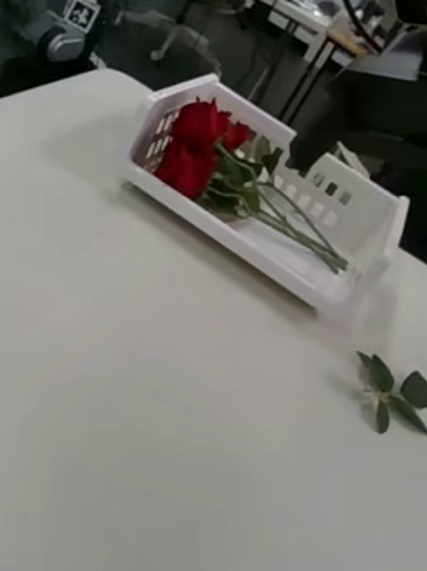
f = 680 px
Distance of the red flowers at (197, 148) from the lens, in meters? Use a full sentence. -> The distance from the camera to the red flowers at (197, 148) is 0.895 meters.
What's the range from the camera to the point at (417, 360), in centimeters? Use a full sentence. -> The distance from the camera to the point at (417, 360) is 91.3 centimeters.
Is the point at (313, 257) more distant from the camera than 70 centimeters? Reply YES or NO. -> YES
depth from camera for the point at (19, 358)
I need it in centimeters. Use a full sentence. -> The point at (19, 358) appears at a camera distance of 58.2 centimeters.
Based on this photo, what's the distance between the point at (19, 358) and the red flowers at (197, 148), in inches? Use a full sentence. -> The distance separating the point at (19, 358) and the red flowers at (197, 148) is roughly 16.6 inches.
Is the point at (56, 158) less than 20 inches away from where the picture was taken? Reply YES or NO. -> NO
